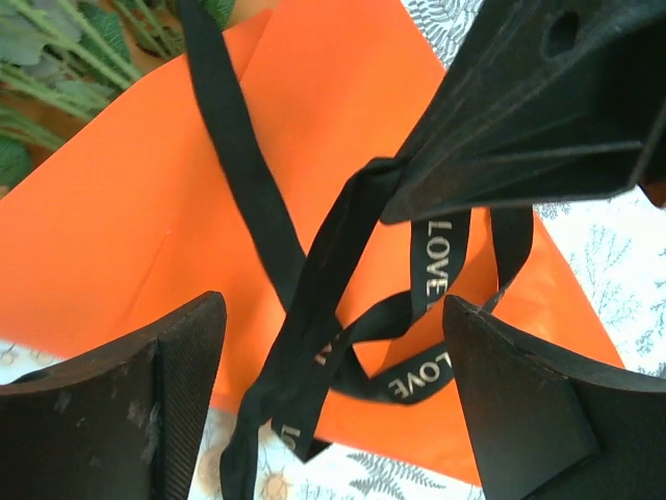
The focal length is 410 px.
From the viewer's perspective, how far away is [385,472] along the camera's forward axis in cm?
28.1

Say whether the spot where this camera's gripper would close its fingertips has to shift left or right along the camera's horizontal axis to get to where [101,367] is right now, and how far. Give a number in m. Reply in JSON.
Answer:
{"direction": "left", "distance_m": 0.047}

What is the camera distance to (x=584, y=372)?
76mm

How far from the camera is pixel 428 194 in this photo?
133 millimetres

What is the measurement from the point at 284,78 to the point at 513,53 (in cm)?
15.7

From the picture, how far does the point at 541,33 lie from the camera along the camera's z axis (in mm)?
90

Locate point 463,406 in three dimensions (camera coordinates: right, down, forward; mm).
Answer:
(41, 48, 125)

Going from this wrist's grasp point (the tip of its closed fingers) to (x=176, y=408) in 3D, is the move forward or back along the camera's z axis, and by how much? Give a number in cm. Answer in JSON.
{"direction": "back", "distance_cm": 4.4}

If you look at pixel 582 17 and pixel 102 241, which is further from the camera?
pixel 102 241

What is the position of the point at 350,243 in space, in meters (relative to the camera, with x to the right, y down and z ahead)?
(0.008, -0.003, 0.147)

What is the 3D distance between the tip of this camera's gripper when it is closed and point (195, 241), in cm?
9.4

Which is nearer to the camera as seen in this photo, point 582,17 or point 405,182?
point 582,17

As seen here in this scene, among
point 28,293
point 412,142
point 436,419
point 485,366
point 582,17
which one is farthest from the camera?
point 436,419

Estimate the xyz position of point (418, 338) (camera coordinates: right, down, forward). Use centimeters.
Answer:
(5.2, 5.0, 23.5)

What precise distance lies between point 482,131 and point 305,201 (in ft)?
0.43

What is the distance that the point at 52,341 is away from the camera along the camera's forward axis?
0.676 ft

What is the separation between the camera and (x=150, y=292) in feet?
0.66

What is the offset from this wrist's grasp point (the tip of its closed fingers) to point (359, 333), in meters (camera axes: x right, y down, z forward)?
(0.015, 0.026, 0.072)

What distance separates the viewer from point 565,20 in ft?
0.28

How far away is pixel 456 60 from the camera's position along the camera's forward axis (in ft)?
0.37

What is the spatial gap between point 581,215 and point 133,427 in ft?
1.10

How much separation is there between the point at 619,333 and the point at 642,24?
1.008 ft

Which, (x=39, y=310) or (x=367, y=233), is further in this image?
(x=39, y=310)

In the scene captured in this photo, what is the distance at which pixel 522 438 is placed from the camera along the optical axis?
0.09 meters

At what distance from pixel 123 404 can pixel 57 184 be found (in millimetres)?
155

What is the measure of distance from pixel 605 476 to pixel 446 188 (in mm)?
89

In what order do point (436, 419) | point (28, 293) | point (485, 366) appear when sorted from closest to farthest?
point (485, 366)
point (28, 293)
point (436, 419)
